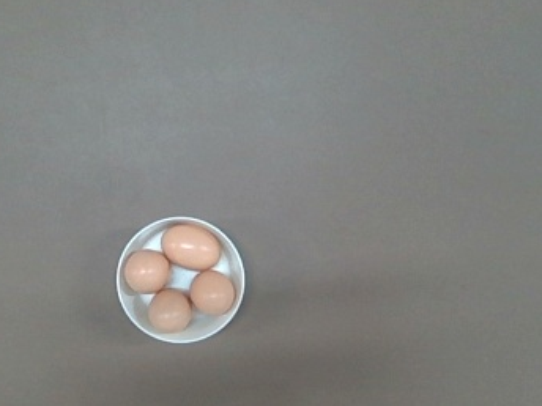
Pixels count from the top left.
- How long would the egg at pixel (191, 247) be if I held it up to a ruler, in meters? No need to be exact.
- Approx. 0.06 m
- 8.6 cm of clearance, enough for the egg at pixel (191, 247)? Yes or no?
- Yes
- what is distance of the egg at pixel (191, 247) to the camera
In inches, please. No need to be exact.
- Approx. 22 in
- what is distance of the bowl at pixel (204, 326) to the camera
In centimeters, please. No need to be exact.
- Approx. 58 cm
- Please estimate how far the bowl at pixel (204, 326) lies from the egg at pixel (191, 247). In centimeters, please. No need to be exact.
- Approx. 8 cm
